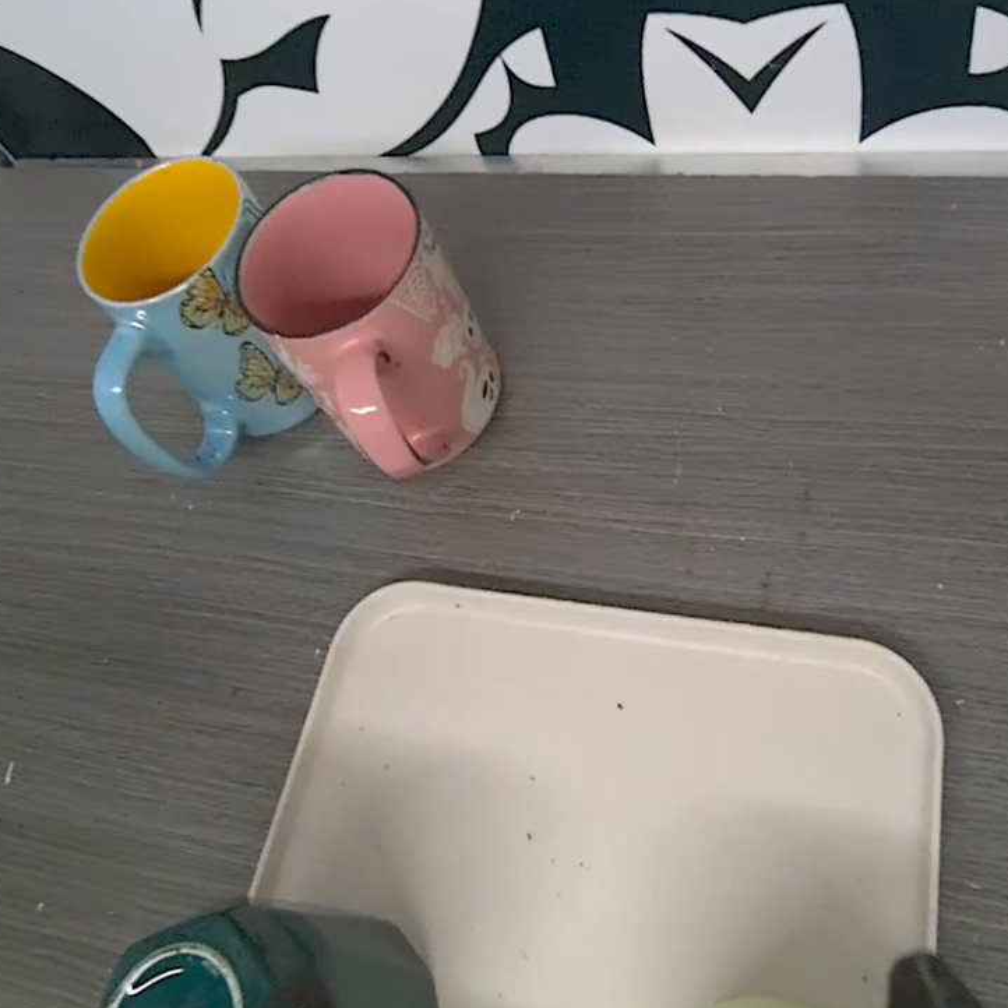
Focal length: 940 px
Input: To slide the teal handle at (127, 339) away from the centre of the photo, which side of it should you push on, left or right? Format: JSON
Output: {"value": "right"}
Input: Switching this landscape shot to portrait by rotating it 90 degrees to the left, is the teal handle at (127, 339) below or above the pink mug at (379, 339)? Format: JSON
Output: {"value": "below"}
